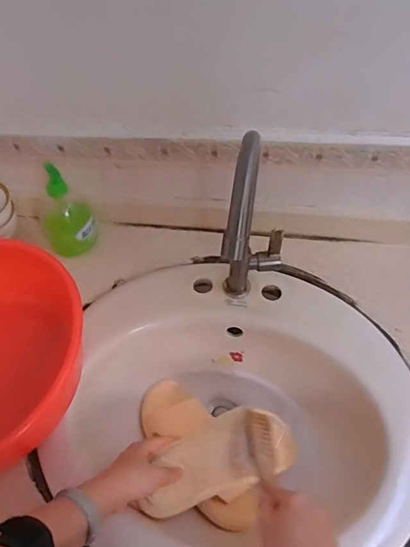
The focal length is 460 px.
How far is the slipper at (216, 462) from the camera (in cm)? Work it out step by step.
Edges: (137, 506), (290, 433)
True size across the line of sight ≈ 21.6 cm
Size in pixels = √((290 − 137)² + (506 − 433)²) = 170 px
Distance from the camera = focal length × true size / size in pixels = 460 × 21.6 / 170 = 58.4 cm
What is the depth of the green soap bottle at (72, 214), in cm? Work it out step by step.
Edges: (44, 163), (88, 251)
True size across the line of sight ≈ 15.6 cm
Size in pixels = √((88 − 44)² + (251 − 163)²) = 98 px
Distance from the camera = focal length × true size / size in pixels = 460 × 15.6 / 98 = 73.2 cm
